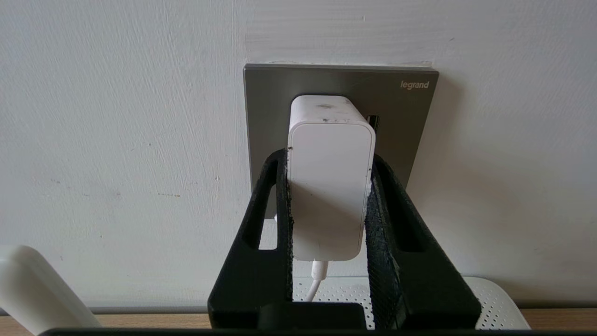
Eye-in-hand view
Looking through the camera, the surface at (x=56, y=113) is about 0.153 meters away.
Straight-line distance, the surface at (x=371, y=93) to the surface at (x=504, y=54): 0.065 meters.
Going straight from the surface at (x=299, y=247) to the surface at (x=56, y=113) covers 0.141 meters.
Measured point to point, the surface at (x=227, y=41) and the surface at (x=343, y=289) are 0.179 meters apart.
Along the camera's viewing axis, the surface at (x=371, y=93) is 0.141 meters out.
The surface at (x=343, y=289) is at a depth of 0.220 meters.
Between the surface at (x=241, y=204) and the surface at (x=504, y=54), the one closer to the camera is the surface at (x=504, y=54).
The range from the camera to the surface at (x=299, y=247) is 0.124 meters.
